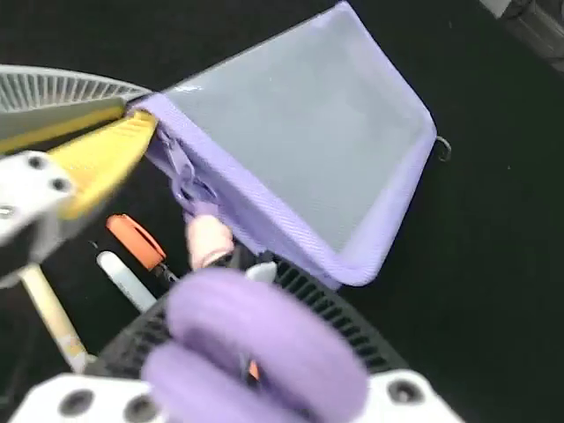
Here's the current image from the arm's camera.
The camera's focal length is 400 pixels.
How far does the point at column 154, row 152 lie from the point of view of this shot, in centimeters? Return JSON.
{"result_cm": 18.4}
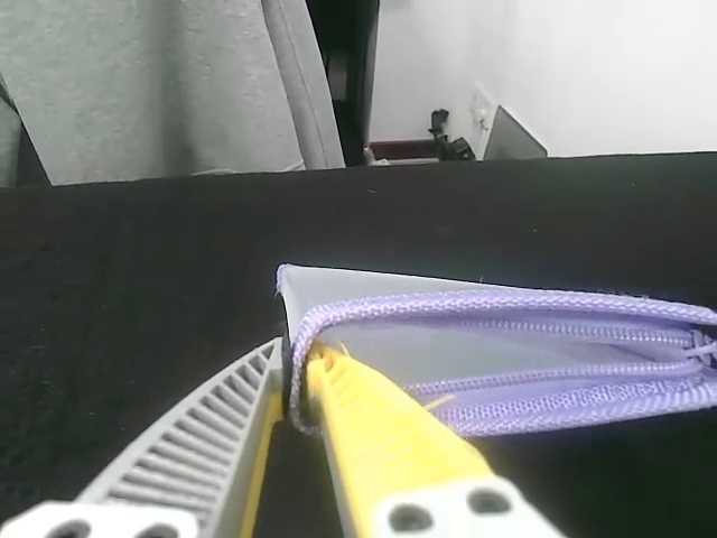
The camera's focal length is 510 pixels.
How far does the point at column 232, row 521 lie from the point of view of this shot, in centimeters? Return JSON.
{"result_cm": 8.1}
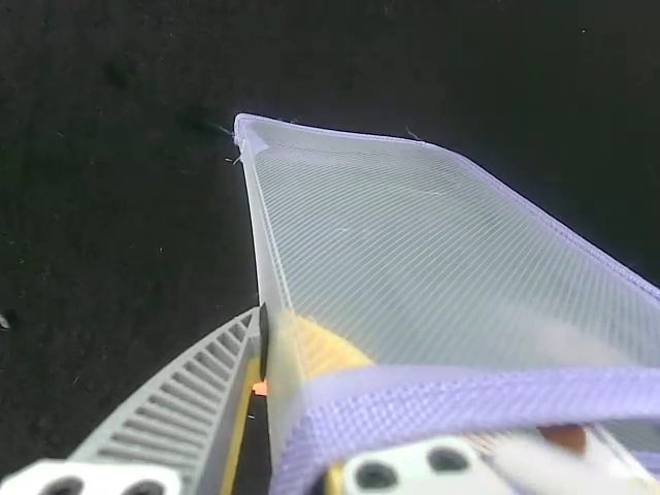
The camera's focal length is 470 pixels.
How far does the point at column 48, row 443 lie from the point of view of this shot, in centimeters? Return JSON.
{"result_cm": 23.9}
